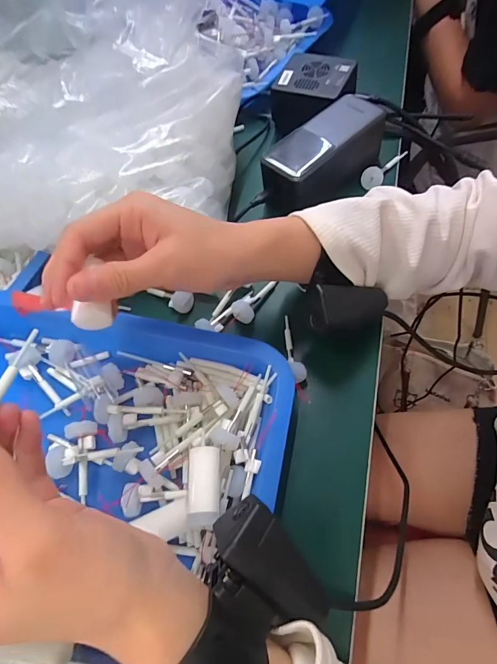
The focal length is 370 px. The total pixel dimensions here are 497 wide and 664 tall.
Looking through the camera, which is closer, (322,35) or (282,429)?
(282,429)

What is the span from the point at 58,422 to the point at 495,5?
0.722m

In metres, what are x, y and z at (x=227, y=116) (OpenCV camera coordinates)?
(-0.018, -0.202, 0.368)

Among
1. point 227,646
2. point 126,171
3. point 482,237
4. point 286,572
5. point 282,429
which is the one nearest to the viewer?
point 227,646

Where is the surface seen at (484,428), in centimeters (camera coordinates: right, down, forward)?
(27.8, 11.4, 40.2)

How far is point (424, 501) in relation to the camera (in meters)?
0.399

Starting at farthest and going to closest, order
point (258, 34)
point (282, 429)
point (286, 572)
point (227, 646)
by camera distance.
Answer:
point (258, 34)
point (282, 429)
point (286, 572)
point (227, 646)

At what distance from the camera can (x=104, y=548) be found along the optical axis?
0.476 ft

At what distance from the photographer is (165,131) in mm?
331

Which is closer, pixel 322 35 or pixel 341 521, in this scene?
pixel 341 521

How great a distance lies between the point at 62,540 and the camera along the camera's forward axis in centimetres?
13.8

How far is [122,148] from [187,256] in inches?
6.06

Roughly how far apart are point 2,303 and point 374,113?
0.374 meters

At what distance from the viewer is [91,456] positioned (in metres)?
0.246

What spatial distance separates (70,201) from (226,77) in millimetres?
189

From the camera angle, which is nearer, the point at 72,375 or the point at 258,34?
the point at 72,375

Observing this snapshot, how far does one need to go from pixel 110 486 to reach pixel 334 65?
1.527 feet

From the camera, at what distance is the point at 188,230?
22.6 centimetres

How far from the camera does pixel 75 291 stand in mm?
205

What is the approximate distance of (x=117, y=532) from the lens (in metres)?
0.157

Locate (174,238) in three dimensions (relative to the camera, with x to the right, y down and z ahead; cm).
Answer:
(-4.2, -5.3, 22.1)

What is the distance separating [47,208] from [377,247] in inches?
10.36

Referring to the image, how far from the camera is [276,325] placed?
13.10 inches
